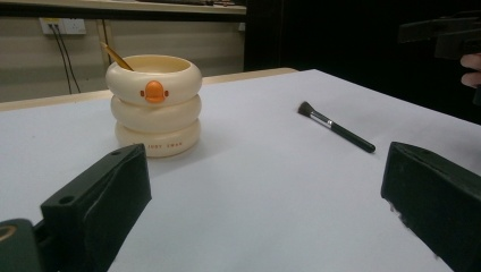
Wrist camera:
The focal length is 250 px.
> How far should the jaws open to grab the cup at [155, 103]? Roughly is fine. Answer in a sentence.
A gripper closing on the cup at [155, 103] needs an opening of about 98 mm.
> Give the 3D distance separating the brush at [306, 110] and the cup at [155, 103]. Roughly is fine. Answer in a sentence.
The distance separating the brush at [306, 110] and the cup at [155, 103] is roughly 269 mm.
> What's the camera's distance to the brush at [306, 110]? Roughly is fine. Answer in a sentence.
The depth of the brush at [306, 110] is 423 mm.
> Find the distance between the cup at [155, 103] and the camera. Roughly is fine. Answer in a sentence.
The camera's distance to the cup at [155, 103] comes out to 241 mm.
